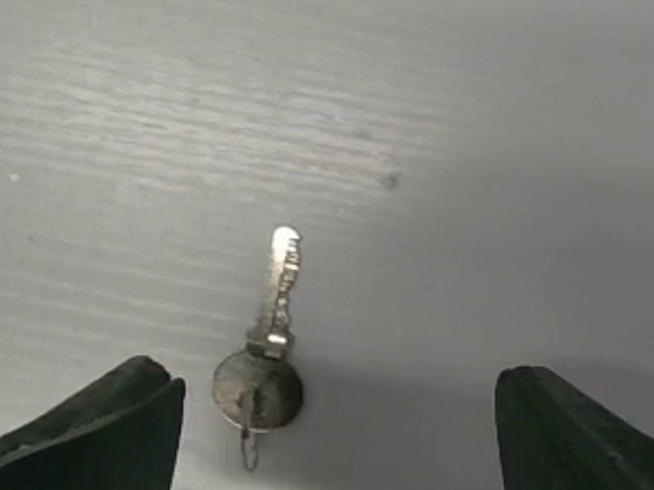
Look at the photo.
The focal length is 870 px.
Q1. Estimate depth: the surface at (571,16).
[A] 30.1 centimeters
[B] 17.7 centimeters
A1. B

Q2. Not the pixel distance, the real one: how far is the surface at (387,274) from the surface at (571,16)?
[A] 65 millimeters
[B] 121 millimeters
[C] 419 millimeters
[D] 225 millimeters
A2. A

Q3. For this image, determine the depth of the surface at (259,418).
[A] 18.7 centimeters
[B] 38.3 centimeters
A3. A

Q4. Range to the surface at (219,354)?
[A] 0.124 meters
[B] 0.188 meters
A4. B

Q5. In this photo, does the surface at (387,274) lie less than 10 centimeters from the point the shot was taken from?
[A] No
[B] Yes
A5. A

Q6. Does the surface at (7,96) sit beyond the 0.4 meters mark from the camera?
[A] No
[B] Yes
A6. A

